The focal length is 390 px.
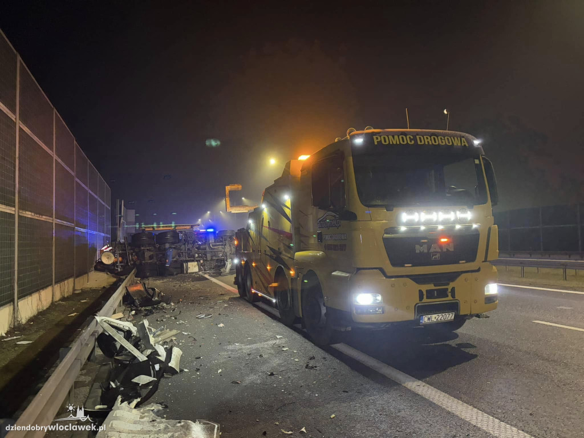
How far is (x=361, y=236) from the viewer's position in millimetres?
5258

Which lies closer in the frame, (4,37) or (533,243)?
(4,37)

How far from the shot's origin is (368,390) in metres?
4.36

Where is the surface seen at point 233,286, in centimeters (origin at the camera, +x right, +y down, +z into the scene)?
(-234, 271, 1558)

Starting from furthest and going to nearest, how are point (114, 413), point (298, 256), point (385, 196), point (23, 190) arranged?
point (23, 190)
point (298, 256)
point (385, 196)
point (114, 413)

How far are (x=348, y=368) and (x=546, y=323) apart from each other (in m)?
4.34

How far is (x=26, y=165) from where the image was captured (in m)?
8.66

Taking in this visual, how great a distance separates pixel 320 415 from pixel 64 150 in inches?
499

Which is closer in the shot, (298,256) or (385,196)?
(385,196)

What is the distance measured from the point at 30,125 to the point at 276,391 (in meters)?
8.55

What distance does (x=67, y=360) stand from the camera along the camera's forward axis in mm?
3748

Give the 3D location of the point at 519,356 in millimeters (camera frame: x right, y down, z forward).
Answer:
(3095, 1871, 5285)

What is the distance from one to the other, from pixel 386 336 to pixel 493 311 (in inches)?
127

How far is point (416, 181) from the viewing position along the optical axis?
5965mm

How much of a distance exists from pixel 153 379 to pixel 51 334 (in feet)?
15.2

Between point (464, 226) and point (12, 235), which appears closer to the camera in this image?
point (464, 226)

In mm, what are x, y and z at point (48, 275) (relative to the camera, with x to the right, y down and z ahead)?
(-6471, 1495, 10352)

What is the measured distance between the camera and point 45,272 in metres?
9.99

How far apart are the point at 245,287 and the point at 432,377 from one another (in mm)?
7742

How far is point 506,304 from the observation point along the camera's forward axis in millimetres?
9164

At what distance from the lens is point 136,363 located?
497 cm

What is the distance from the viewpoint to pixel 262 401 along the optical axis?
13.9ft

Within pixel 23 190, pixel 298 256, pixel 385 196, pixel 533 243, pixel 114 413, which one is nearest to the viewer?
pixel 114 413
